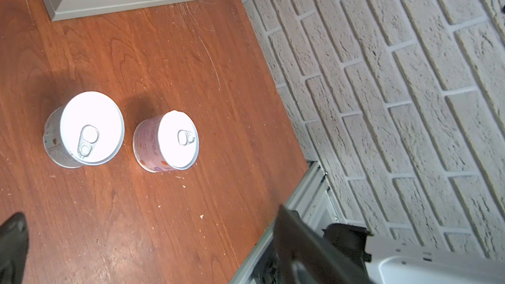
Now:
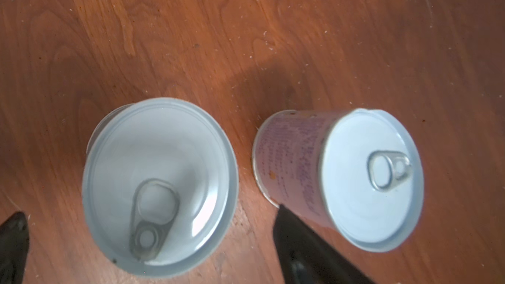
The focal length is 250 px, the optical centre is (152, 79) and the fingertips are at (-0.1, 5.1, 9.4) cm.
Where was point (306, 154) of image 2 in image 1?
[153, 128]
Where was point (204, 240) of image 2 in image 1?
[109, 153]
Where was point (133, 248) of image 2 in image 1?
[78, 152]
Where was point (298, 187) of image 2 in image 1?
[150, 145]
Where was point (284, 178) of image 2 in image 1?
[145, 144]
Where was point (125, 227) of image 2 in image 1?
[76, 144]
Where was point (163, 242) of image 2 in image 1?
[91, 151]
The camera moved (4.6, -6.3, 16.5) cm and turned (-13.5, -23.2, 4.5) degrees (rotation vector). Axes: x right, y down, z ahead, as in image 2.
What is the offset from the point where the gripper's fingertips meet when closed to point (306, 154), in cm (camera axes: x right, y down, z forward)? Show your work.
Same point in image 1: (153, 128)
Lens distortion: small
Without the rotation = (153, 128) rotated by (13.5, 23.2, -4.5) degrees = (262, 65)
Shift in y = 65 - 154 = -89 px
Pixels from centre = 65 - 79 = -14 px
Depth = (focal length * move down - pixels from centre * move ahead) / shift = (250 * (-6.3) - (-14) * 16.5) / (-89) = (-1575 - (-231)) / (-89) = -1344 / (-89) = 15.1 cm
Right of the camera ≈ 9.3 cm
Down from the camera ≈ 4.2 cm
From the fingertips = (right, down, depth) - fingertips = (9.3, 4.2, 15.1) - (-0.1, 5.1, 9.4) = (9.4, -0.9, 5.7) cm
Would the fingertips close on that exact spot? no
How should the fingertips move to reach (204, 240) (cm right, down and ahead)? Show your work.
Same point in image 1: (109, 153)
Lens distortion: small
Without the rotation = (109, 153) rotated by (13.5, 23.2, -4.5) degrees = (215, 91)
Shift in y = 91 - 240 = -149 px
Pixels from centre = 91 - 79 = 12 px
Depth = (focal length * move down - pixels from centre * move ahead) / shift = (250 * (-6.3) - 12 * 16.5) / (-149) = (-1575 - 198) / (-149) = -1773 / (-149) = 11.9 cm
Right of the camera ≈ 2.5 cm
Down from the camera ≈ 7.2 cm
From the fingertips = (right, down, depth) - fingertips = (2.5, 7.2, 11.9) - (-0.1, 5.1, 9.4) = (2.6, 2.1, 2.5) cm
Would the fingertips close on that exact spot? no
